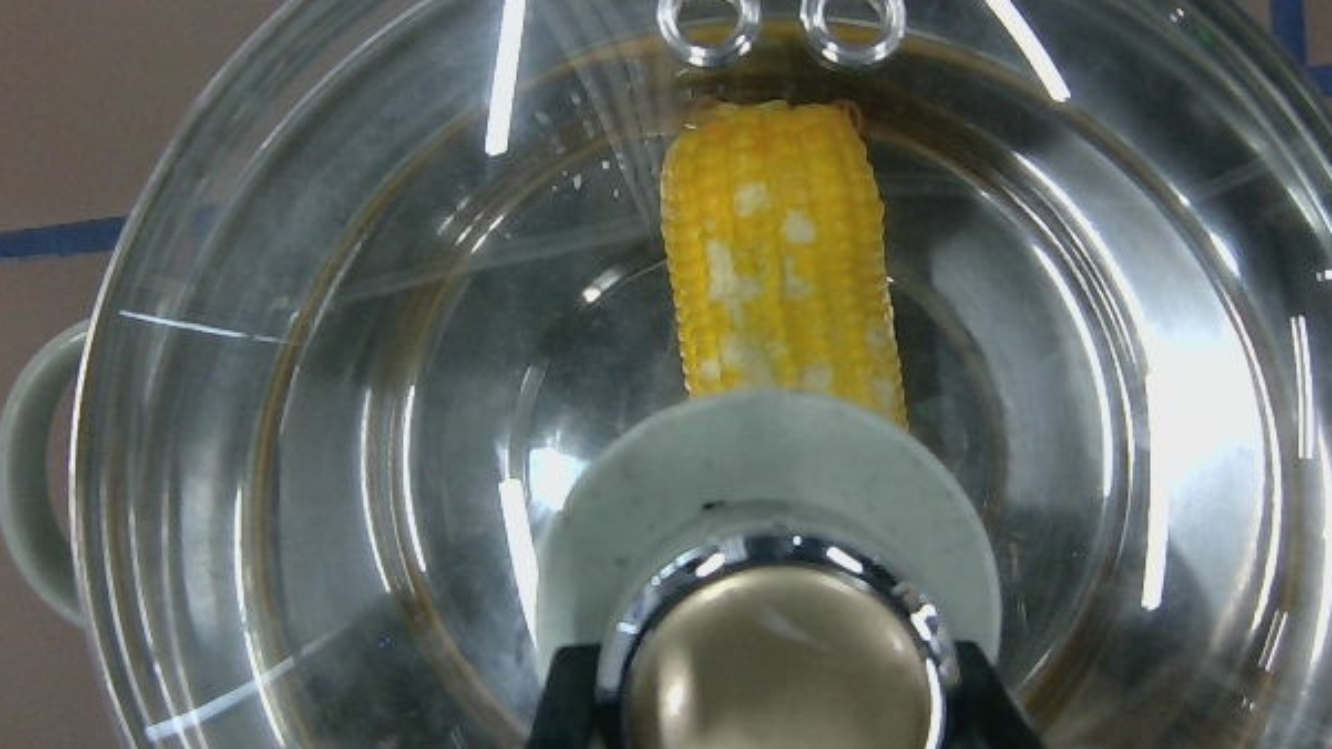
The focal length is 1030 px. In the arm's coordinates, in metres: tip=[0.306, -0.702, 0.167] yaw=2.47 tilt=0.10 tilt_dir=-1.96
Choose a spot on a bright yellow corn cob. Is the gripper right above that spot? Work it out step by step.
Bright yellow corn cob: pixel (772, 207)
Spot straight below the gripper: (760, 698)
Gap right in the image ≈ 0.007 m
Gap up in the image ≈ 0.082 m
Image right, in the arm's axes = (cos(yaw), sin(yaw)) = (cos(2.47), sin(2.47)) = (-0.783, 0.622)
Image up, in the arm's axes = (-sin(yaw), cos(yaw)) = (-0.622, -0.783)
Move = gap right * image right + gap up * image up = 0.007 * (-0.783, 0.622) + 0.082 * (-0.622, -0.783) = (-0.056, -0.060) m
New position = tip + move = (0.306, -0.702) + (-0.056, -0.060) = (0.250, -0.762) m
Length of the move = sqrt((-0.056)^2 + (-0.060)^2) = 0.082 m
Lined up (within 0.02 m)? 0.082 >= 0.02, so no
